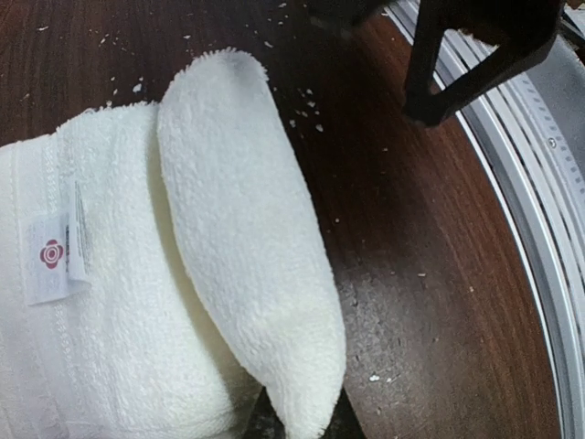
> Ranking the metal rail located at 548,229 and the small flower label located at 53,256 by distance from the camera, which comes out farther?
metal rail
